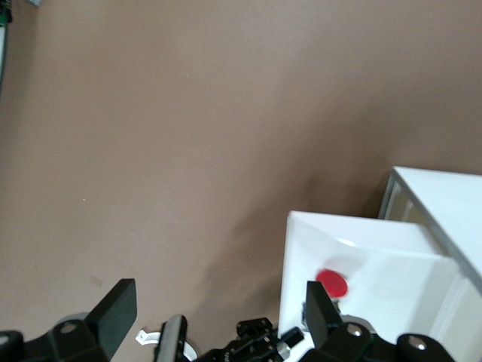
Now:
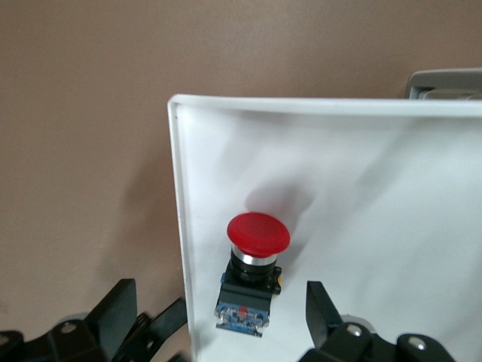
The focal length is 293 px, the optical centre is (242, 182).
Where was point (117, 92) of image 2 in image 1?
[197, 158]
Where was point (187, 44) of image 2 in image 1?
[247, 135]
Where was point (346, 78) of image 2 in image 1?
[349, 164]
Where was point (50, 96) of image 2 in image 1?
[152, 156]
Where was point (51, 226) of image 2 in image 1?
[140, 234]
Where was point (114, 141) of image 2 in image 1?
[191, 187]
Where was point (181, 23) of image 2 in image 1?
[244, 123]
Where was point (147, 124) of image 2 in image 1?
[214, 179]
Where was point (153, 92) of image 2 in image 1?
[221, 160]
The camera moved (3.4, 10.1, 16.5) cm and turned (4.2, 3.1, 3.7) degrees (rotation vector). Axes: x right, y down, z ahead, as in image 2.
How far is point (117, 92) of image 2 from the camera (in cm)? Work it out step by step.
In image 1: (197, 158)
Lens distortion: small
With the camera's turn undone = (197, 158) rotated by (-4.2, -3.1, -3.7) degrees = (180, 183)
Shift in y = 183 - 92 = 91 px
Pixels from centre = 183 - 182 = 1 px
Depth = (focal length * move down - pixels from centre * move ahead) / shift = (293 * 10.1 - 1 * 16.5) / 91 = (2959.3 - 16.5) / 91 = 2942.8 / 91 = 32.3 cm
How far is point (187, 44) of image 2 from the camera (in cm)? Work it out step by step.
In image 1: (247, 135)
Lens distortion: small
With the camera's turn undone = (247, 135) rotated by (-4.2, -3.1, -3.7) degrees = (229, 157)
Shift in y = 157 - 44 = 113 px
Pixels from centre = 157 - 182 = -25 px
Depth = (focal length * move down - pixels from centre * move ahead) / shift = (293 * 10.1 - (-25) * 16.5) / 113 = (2959.3 - (-412.5)) / 113 = 3371.8 / 113 = 29.8 cm
